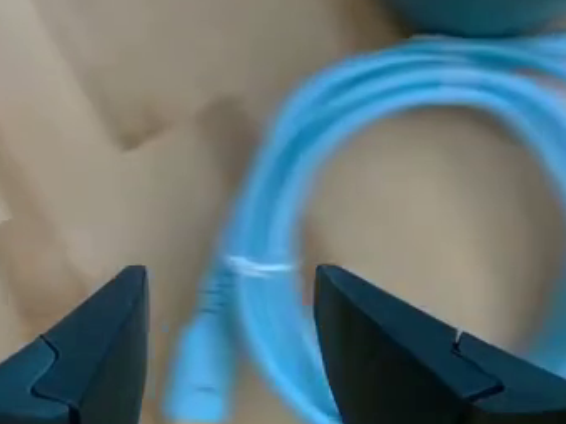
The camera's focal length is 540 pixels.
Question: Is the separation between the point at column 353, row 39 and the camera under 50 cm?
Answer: yes

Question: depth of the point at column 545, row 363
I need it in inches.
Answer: approximately 7.1 in

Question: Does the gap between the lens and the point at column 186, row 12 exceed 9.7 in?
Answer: no

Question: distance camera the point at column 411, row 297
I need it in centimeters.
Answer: approximately 18.7 cm

